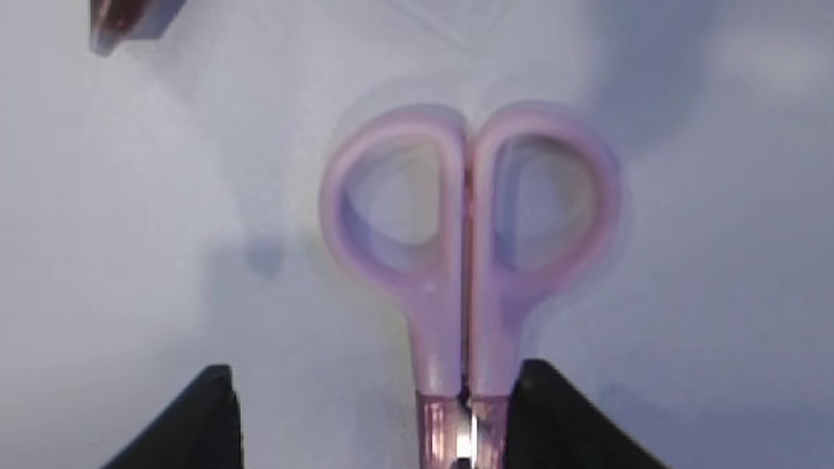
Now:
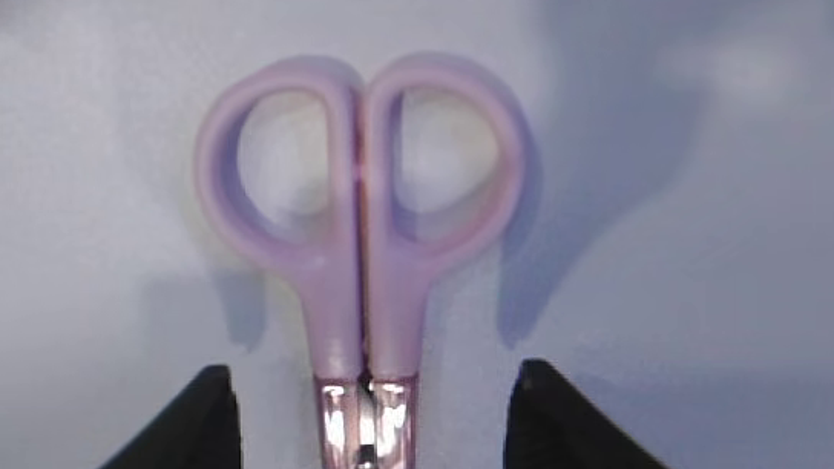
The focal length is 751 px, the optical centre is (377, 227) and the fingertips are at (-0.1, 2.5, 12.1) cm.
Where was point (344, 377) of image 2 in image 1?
[444, 395]
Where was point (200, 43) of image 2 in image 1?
[328, 94]
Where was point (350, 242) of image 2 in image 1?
[457, 272]
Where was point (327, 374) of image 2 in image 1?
[429, 391]
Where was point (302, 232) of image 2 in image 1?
[415, 261]
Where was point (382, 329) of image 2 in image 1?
[481, 351]
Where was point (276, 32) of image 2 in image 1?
[397, 84]
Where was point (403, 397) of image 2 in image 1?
[497, 414]
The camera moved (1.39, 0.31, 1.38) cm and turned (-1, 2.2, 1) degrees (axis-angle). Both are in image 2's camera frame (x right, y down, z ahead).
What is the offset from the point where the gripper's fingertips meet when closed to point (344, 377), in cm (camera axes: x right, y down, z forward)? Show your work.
Match in image 1: (444, 395)
Lens distortion: small
Corrected for the turn = (444, 395) rotated by (1, -2.2, -1) degrees = (418, 380)
Disparity in x = 418 - 344 = 74 px
Pixels from centre = 418 - 377 = 41 px
Depth = (focal length * move right - pixels from centre * move ahead) / disparity = (751 * 1.39 - 41 * 1.38) / 74 = (1043.89 - 56.58) / 74 = 987.31 / 74 = 13.3 cm
Right of the camera = (x - centre x) * depth / focal length = (344 - 377) * 13.3 / 751 = -0.6 cm
Down from the camera = (y - centre y) * depth / focal length = (377 - 227) * 13.3 / 751 = 2.7 cm
Offset = (right, down, depth) - fingertips = (-0.6, 2.7, 13.3) - (-0.1, 2.5, 12.1) = (-0.5, 0.2, 1.2) cm
Between the fingers? maybe
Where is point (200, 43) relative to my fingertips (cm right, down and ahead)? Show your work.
Match in image 1: (328, 94)
Lens distortion: small
Corrected for the turn = (328, 94) rotated by (1, -2.2, -1) degrees = (296, 81)
Disparity in x = 296 - 200 = 96 px
Pixels from centre = 296 - 377 = -81 px
Depth = (focal length * move right - pixels from centre * move ahead) / disparity = (751 * 1.39 - (-81) * 1.38) / 96 = (1043.89 - (-111.78)) / 96 = 1155.67 / 96 = 12.0 cm
Right of the camera = (x - centre x) * depth / focal length = (200 - 377) * 12.0 / 751 = -2.8 cm
Down from the camera = (y - centre y) * depth / focal length = (43 - 227) * 12.0 / 751 = -2.9 cm
Offset = (right, down, depth) - fingertips = (-2.8, -2.9, 12.0) - (-0.1, 2.5, 12.1) = (-2.7, -5.4, -0.1) cm
Between the fingers? no
